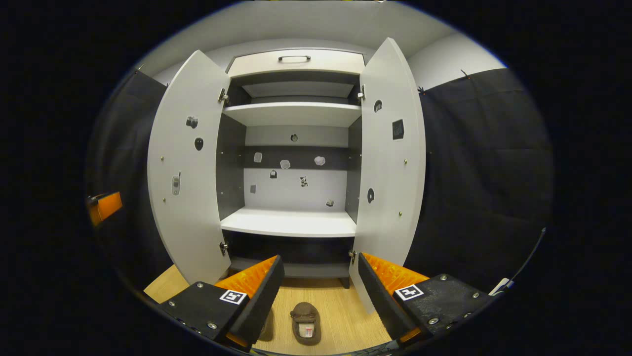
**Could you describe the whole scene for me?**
A white cabinet with both doors open stands in the middle, showing mostly empty shelves, with small dark and grey patches on its doors and back panel. Brown footwear sits on the light wooden floor in front of it, and black fabric hangs on both sides. Two black and orange gripper fingers with square printed markers reach in from the bottom.

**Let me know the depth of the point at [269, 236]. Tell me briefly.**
I'd estimate 74.9 cm.

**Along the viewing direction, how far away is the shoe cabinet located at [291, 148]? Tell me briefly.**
I'd estimate 74.8 cm.

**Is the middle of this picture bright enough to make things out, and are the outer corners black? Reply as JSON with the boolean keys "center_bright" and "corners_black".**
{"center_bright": true, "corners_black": true}

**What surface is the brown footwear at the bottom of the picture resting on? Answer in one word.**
Floor

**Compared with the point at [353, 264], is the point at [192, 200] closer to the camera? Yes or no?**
yes

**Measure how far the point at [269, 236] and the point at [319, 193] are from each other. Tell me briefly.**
Somewhere around 36.5 cm.

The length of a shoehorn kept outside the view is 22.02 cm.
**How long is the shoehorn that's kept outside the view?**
The shoehorn is 22.02 cm long.

